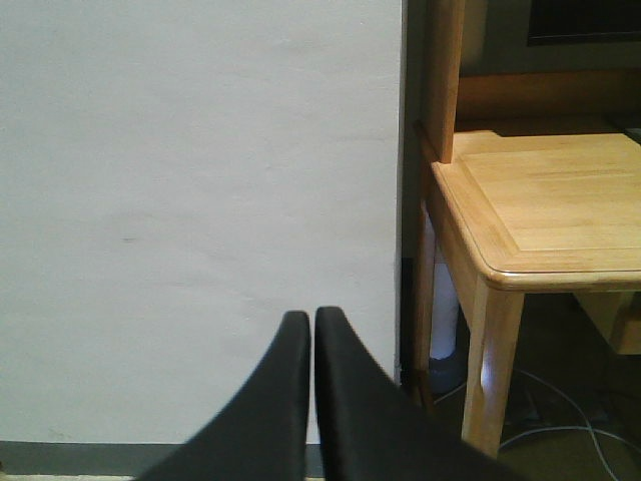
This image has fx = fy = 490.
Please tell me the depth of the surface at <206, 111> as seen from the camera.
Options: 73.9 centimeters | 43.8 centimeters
73.9 centimeters
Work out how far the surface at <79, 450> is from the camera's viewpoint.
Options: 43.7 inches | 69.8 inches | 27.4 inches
43.7 inches
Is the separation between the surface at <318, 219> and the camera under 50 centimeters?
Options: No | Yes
No
